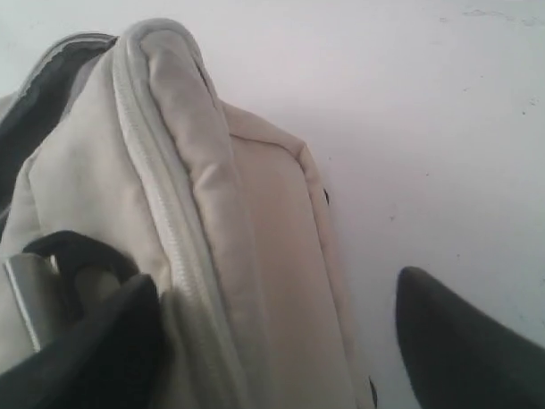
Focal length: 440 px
range to the spot at pixel (427, 253) (cm) ... 29.9
the spot at pixel (329, 11) depth from viewpoint (cm) ... 46.9
distance between the spot at pixel (427, 253) and the spot at pixel (203, 25) (cm) ... 36.4
